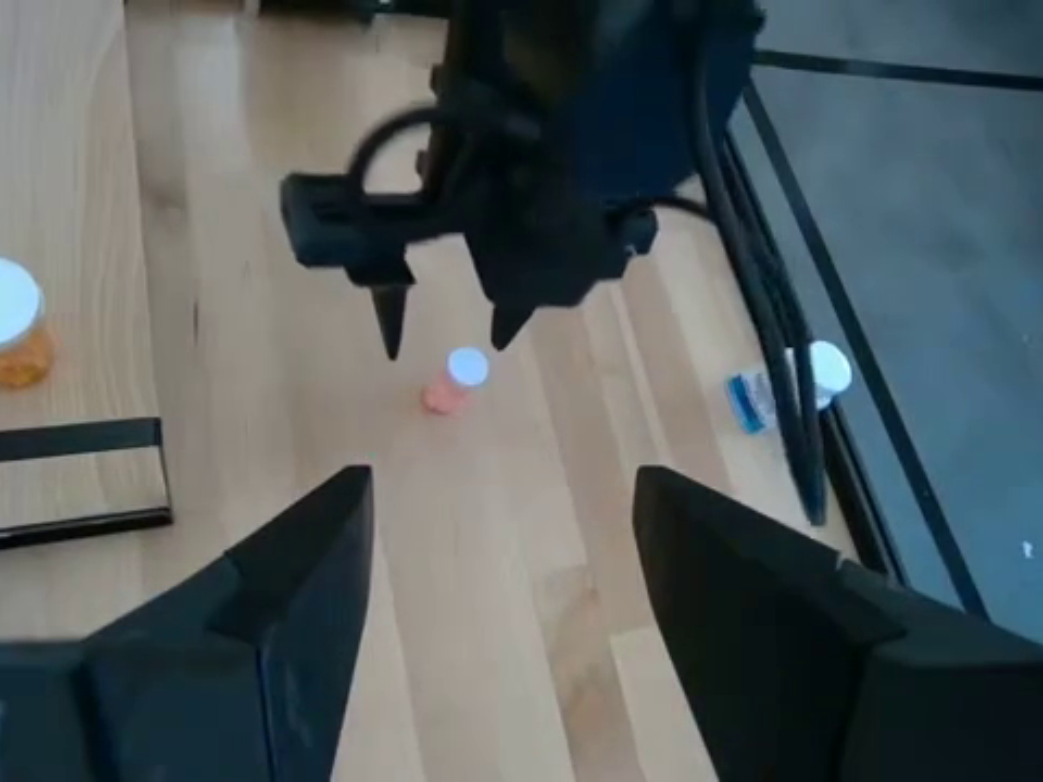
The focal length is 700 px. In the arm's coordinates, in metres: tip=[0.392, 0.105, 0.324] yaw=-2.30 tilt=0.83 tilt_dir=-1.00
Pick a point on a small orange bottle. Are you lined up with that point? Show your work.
Small orange bottle: pixel (457, 383)
Going straight down, the gripper lands at: (284, 643)
Error right in the image ~ 0.088 m
Error up in the image ~ 0.151 m
Image right, in the arm's axes = (cos(yaw), sin(yaw)) = (cos(-2.30), sin(-2.30)) = (-0.666, -0.746)
Image up, in the arm's axes = (-sin(yaw), cos(yaw)) = (0.746, -0.666)
Move = error right * image right + error up * image up = 0.088 * (-0.666, -0.746) + 0.151 * (0.746, -0.666) = (0.054, -0.166) m
Target = tip + move = (0.392, 0.105) + (0.054, -0.166) = (0.446, -0.061) m
Distance to move = sqrt(0.054**2 + (-0.166)**2) = 0.175 m
Lined up (within 0.02 m)? 0.175 >= 0.02, so no
